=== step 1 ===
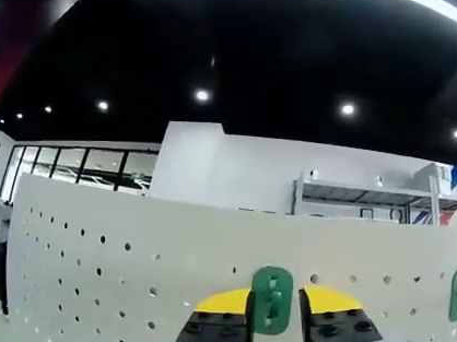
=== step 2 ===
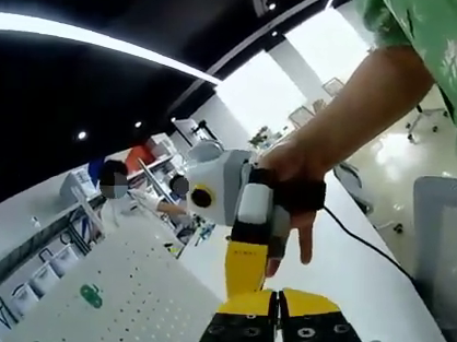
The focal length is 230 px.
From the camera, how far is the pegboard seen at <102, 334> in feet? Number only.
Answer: 0.9
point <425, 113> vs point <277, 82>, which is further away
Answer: point <277, 82>
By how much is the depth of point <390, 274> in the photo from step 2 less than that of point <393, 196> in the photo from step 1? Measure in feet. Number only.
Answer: 5.4
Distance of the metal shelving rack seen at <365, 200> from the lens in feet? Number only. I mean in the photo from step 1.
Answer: 7.2
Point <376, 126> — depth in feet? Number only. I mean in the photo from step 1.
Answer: 8.0
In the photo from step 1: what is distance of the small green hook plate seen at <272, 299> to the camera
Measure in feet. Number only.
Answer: 0.4
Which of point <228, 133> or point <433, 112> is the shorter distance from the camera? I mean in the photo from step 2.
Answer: point <433, 112>
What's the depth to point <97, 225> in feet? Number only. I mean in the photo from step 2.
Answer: 7.5
